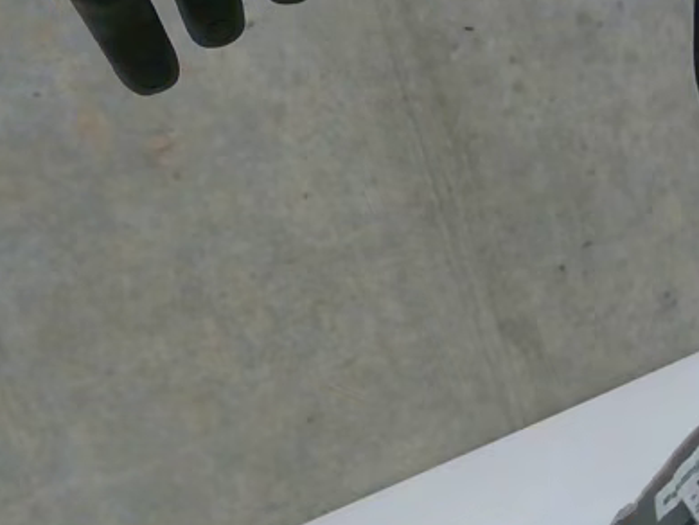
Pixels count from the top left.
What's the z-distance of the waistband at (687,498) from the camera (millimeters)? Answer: 425 mm
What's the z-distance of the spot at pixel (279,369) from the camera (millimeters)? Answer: 726 mm
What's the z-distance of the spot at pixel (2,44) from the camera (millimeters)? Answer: 656 mm
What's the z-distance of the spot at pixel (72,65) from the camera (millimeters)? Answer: 666 mm
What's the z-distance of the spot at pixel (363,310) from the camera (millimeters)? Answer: 731 mm
